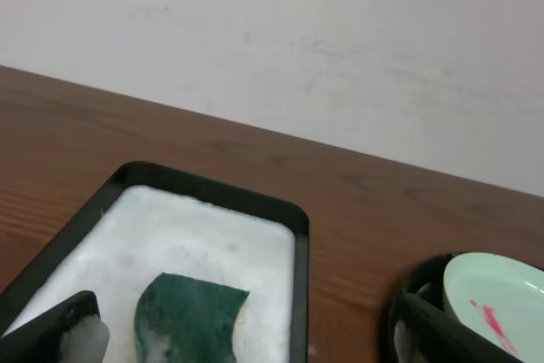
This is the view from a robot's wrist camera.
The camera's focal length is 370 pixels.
(1) How far forward until the jaws are level with the foamy white dish near [161, 232] (mm)? Tell me briefly.
Solution: Estimated 201 mm.
(2) Does the TCP fall short of the dark green sponge near [189, 307] after 50 mm along its heading? Yes or no?
Solution: Yes
(3) Please say if the foamy white dish near [161, 232] is on the left or right of the tool. Answer in a sentence.
Solution: I'm going with left.
(4) How far does the dark green sponge near [189, 307] sit to either side of the jaws (mm)? Tell me briefly.
Solution: From here, 37 mm left.
